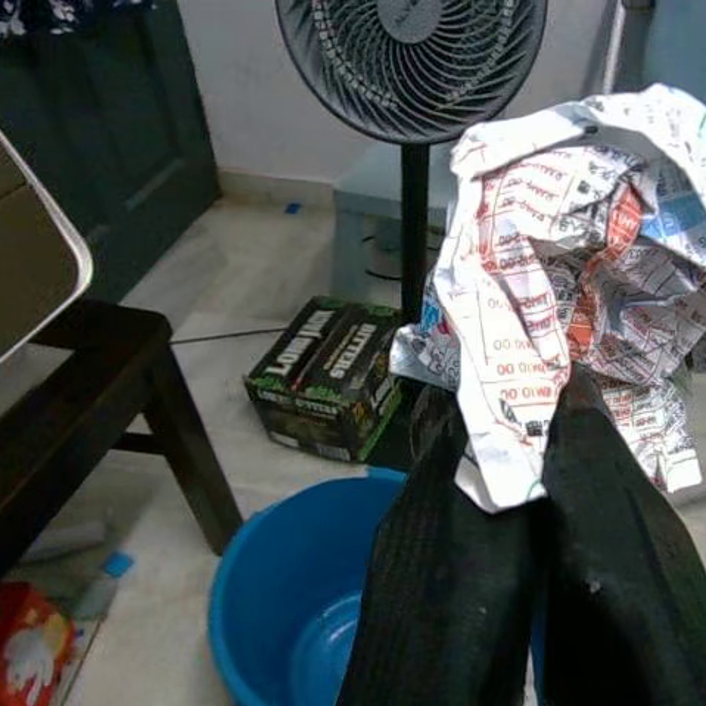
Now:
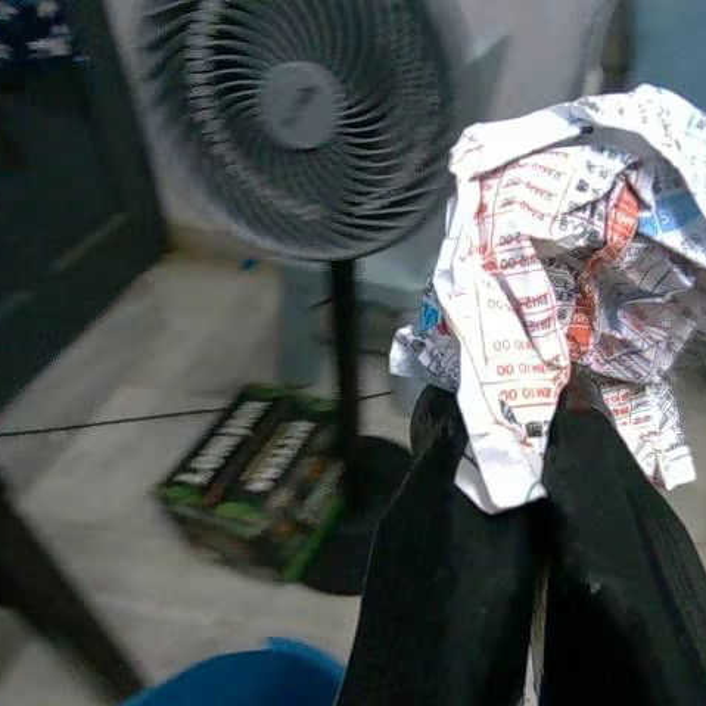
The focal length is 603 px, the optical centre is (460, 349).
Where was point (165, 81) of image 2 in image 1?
out of view
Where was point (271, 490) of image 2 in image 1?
[349, 376]
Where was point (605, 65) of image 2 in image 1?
[627, 3]
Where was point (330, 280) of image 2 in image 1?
[403, 185]
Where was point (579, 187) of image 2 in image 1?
moved
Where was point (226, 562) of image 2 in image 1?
[304, 448]
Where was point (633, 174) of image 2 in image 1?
moved
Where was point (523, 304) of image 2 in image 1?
moved
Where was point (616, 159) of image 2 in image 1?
moved
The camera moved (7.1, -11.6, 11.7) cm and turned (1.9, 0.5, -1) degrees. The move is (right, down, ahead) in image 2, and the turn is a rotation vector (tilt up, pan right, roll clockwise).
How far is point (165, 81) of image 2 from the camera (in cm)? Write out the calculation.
Match in image 1: out of view, so can't triangulate
Depth ~ 45.5 cm
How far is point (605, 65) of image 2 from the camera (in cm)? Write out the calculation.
Match in image 1: (627, 3)
Lens distortion: small
Corrected for the turn = (627, 3) rotated by (-1.9, -0.5, 1) degrees = (624, 33)
Parallax in y = 33 - 65 = -32 px
Pixels from centre = 33 - 349 = -316 px
Depth = (focal length * move down - pixels from centre * move ahead) / parallax = (603 * (-11.6) - (-316) * 11.7) / (-32) = (-6994.8 - (-3697.2)) / (-32) = -3297.6 / (-32) = 103.0 cm
